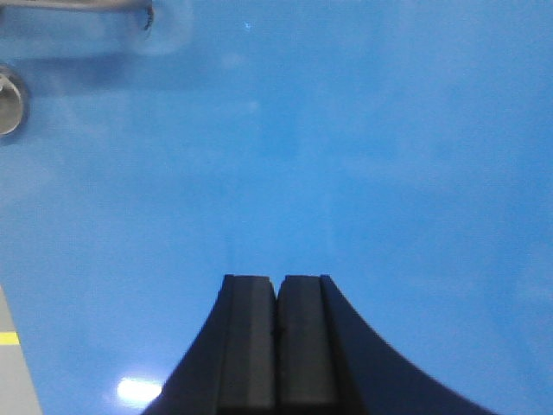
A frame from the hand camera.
Prompt: How far away from the viewer does the door at (x=346, y=155) sit (centimetres)?
Response: 35.0 centimetres

Prompt: What depth does the camera see the spot at pixel (x=21, y=80) at (centimetres)?
Response: 33.2 centimetres

Prompt: Along the viewing direction, how far away is the spot at pixel (x=289, y=45) (centimetres)?
Response: 32.0 centimetres

